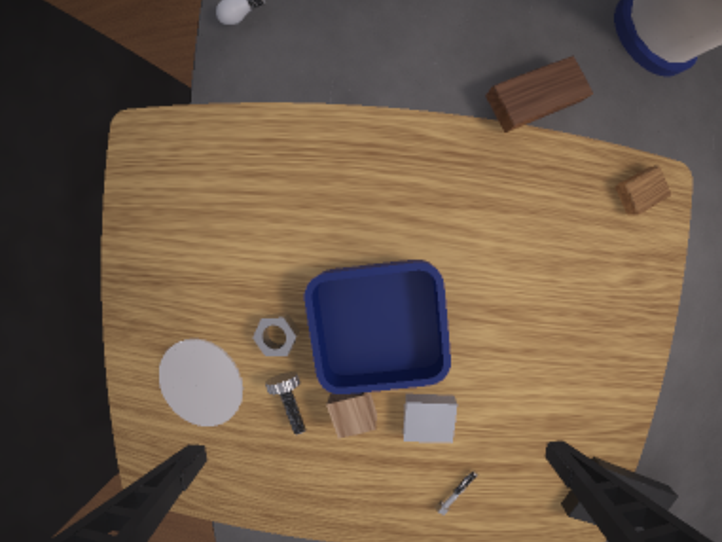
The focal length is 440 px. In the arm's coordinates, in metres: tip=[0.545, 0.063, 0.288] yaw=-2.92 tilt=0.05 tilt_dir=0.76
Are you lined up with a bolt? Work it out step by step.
Bolt: at (290, 402)
Spot straight below the gripper: (385, 312)
Offset right in the image ~ -0.080 m
Offset up in the image ~ -0.073 m
Image right, in the arm's axes = (cos(yaw), sin(yaw)) = (cos(-2.92), sin(-2.92)) = (-0.976, -0.220)
Image up, in the arm's axes = (-sin(yaw), cos(yaw)) = (0.220, -0.976)
Move = offset right * image right + offset up * image up = -0.080 * (-0.976, -0.220) + (-0.073) * (0.220, -0.976) = (0.062, 0.089) m
Target = tip + move = (0.545, 0.063) + (0.062, 0.089) = (0.607, 0.152) m
Distance to move = sqrt(0.062**2 + 0.089**2) = 0.108 m
Lined up (within 0.02 m)? 0.108 >= 0.02, so no
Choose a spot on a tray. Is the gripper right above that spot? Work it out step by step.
Tray: at (379, 326)
Spot straight below the gripper: (385, 312)
Offset right in the image ~ -0.005 m
Offset up in the image ~ -0.012 m
Image right, in the arm's axes = (cos(yaw), sin(yaw)) = (cos(-2.92), sin(-2.92)) = (-0.976, -0.220)
Image up, in the arm's axes = (-sin(yaw), cos(yaw)) = (0.220, -0.976)
Move = offset right * image right + offset up * image up = -0.005 * (-0.976, -0.220) + (-0.012) * (0.220, -0.976) = (0.002, 0.013) m
Target = tip + move = (0.545, 0.063) + (0.002, 0.013) = (0.547, 0.076) m
Distance to move = sqrt(0.002**2 + 0.013**2) = 0.013 m
Lined up (within 0.02 m)? 0.013 < 0.02, so yes
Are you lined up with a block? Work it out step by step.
Block: at (353, 414)
Spot straight below the gripper: (385, 312)
Offset right in the image ~ -0.027 m
Offset up in the image ~ -0.077 m
Image right, in the arm's axes = (cos(yaw), sin(yaw)) = (cos(-2.92), sin(-2.92)) = (-0.976, -0.220)
Image up, in the arm's axes = (-sin(yaw), cos(yaw)) = (0.220, -0.976)
Move = offset right * image right + offset up * image up = -0.027 * (-0.976, -0.220) + (-0.077) * (0.220, -0.976) = (0.009, 0.081) m
Target = tip + move = (0.545, 0.063) + (0.009, 0.081) = (0.554, 0.144) m
Distance to move = sqrt(0.009**2 + 0.081**2) = 0.081 m
Lined up (within 0.02 m)? 0.081 >= 0.02, so no
